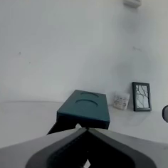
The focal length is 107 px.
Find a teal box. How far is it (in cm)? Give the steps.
Pixel: (83, 107)
Edges: (62, 105), (108, 113)
Span in pixels = √((108 − 62)² + (113 − 105)²) = 47 px
Physical span ≈ 14.5 cm
Depth = focal length × physical span / span in pixels = 107 × 14.5 / 47 = 33.0 cm
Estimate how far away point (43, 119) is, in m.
0.365
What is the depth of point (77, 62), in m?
0.484
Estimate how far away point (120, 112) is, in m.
0.479
